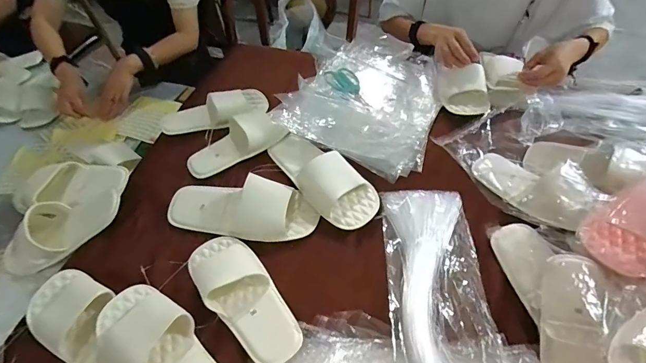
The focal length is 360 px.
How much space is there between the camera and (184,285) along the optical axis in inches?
22.44

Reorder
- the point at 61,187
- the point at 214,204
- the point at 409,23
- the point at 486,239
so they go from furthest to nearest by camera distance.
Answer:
the point at 409,23, the point at 61,187, the point at 214,204, the point at 486,239

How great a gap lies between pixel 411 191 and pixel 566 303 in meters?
0.28

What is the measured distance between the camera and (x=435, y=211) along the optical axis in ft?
2.04

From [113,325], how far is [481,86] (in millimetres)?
805

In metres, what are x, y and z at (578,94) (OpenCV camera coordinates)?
(0.567, -0.193, 0.792)

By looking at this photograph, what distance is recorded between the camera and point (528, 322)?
20.54 inches

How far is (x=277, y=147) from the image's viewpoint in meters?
0.75

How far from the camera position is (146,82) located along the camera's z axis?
110.2cm

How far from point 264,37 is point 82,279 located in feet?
3.62

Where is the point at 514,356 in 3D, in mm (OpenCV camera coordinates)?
(245, 223, 456)

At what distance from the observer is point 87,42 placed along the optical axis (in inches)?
62.76

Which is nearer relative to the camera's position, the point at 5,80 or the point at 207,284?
the point at 207,284

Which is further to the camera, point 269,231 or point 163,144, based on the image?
point 163,144

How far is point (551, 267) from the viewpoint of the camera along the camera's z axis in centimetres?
50.4

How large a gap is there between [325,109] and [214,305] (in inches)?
16.32

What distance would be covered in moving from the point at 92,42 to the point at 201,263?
1.57 m

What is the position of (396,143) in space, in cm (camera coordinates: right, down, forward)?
(14.7, -7.5, 71.1)

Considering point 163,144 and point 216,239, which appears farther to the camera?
point 163,144

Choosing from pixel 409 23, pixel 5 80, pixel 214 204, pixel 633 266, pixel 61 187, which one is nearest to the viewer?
pixel 633 266

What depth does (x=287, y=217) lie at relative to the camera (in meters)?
0.65

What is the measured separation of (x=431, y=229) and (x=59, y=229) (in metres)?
0.69

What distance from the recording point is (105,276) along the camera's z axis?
2.120 feet
